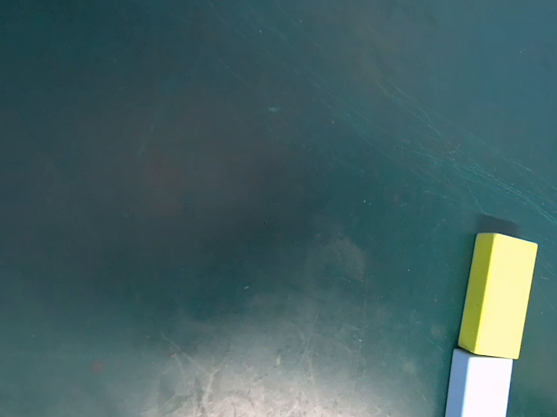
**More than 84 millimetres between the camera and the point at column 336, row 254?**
Yes.

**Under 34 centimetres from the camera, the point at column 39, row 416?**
Yes.

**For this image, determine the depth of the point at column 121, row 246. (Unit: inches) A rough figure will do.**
6 inches.

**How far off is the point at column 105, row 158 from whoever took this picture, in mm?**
150 millimetres.

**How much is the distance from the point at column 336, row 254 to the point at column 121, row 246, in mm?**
90 millimetres.

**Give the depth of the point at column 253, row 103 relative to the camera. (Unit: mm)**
157 millimetres.

